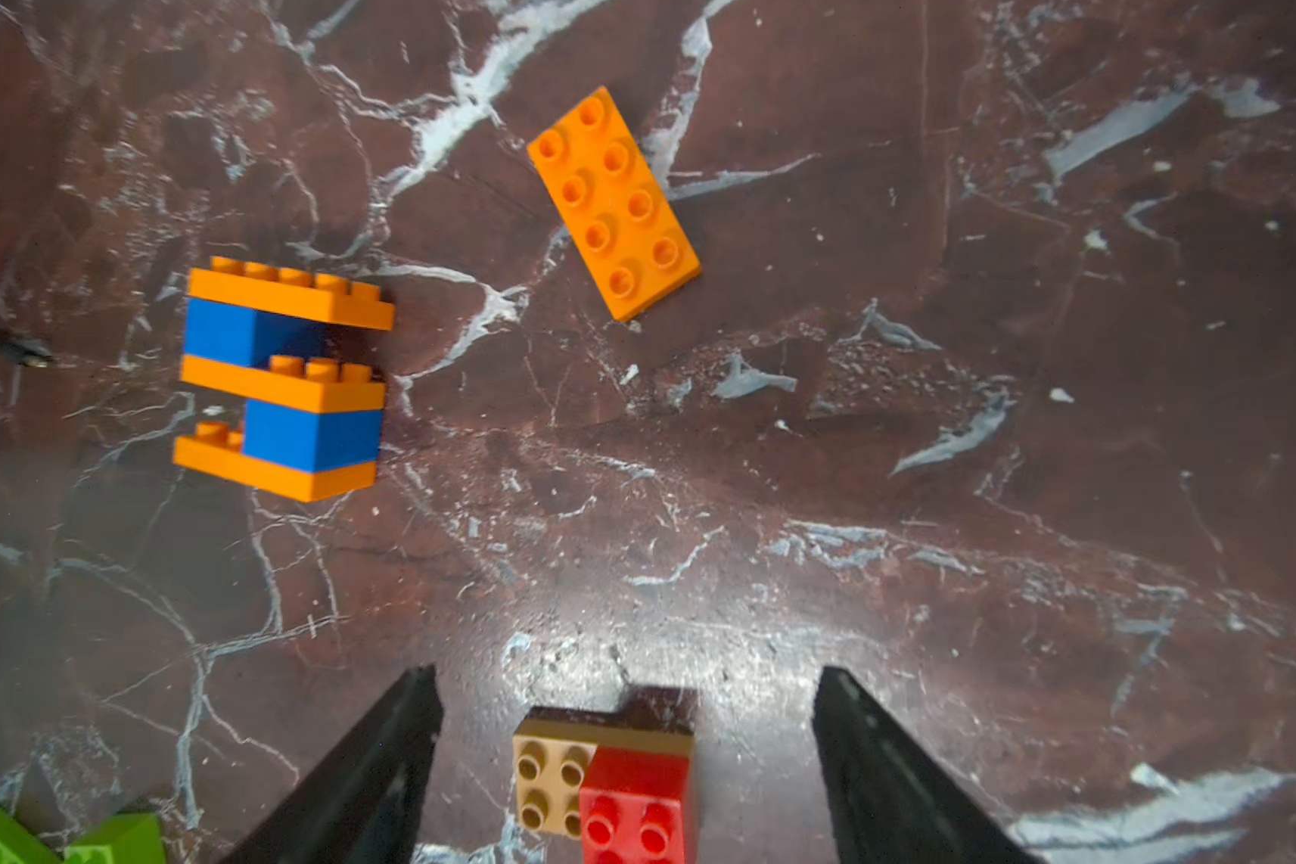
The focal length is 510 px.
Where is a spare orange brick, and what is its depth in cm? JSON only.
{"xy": [613, 203], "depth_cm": 16.5}
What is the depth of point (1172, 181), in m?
0.135
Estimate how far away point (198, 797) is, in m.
0.238
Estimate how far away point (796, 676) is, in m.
0.165
